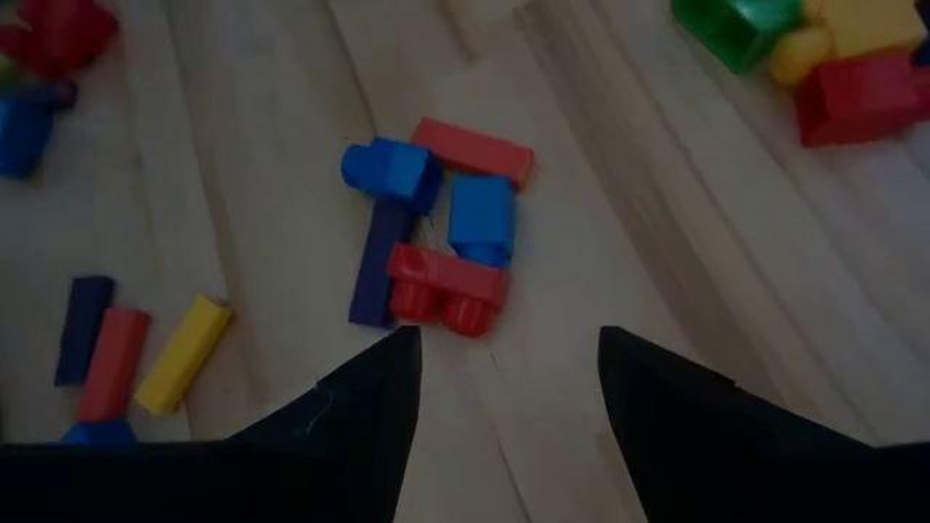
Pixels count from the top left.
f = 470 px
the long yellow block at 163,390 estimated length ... 3 inches
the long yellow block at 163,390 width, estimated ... 1 inch
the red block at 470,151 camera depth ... 11 inches
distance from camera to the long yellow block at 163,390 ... 12 inches
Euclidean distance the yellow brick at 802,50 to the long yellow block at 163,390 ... 16 inches
